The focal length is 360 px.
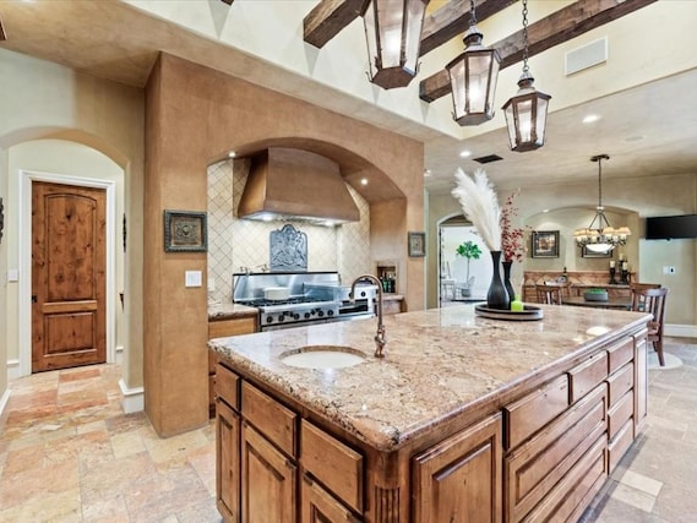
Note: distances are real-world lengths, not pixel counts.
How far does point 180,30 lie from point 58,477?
3011mm

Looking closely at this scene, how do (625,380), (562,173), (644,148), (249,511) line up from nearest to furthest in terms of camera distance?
(249,511)
(625,380)
(644,148)
(562,173)

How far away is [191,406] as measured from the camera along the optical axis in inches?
111

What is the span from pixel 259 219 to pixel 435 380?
134 inches

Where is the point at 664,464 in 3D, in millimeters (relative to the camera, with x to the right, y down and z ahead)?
(2081, 1343, 2499)

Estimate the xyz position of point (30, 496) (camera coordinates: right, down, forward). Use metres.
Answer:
(-1.84, 1.35, 2.00)

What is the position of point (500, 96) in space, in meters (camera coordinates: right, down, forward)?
(1.72, -1.88, 4.21)

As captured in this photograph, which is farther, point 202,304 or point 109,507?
point 202,304

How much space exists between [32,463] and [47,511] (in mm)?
649

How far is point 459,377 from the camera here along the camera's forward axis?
50.1 inches

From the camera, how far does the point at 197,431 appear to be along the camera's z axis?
9.26ft

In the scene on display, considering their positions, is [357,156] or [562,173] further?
[562,173]

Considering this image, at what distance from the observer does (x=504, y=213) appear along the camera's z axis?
8.57 ft

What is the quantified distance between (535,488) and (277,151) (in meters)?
3.50

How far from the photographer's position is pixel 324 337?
191 cm

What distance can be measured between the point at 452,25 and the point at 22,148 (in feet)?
15.5

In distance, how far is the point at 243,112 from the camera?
123 inches

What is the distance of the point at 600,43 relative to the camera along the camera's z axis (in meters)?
3.43

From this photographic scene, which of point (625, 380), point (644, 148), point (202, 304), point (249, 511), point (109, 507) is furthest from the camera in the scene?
point (644, 148)

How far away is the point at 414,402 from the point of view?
1056mm

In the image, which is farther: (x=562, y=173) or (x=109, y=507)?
(x=562, y=173)

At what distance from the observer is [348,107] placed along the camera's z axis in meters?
3.69

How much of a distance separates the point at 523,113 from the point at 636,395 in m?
2.04
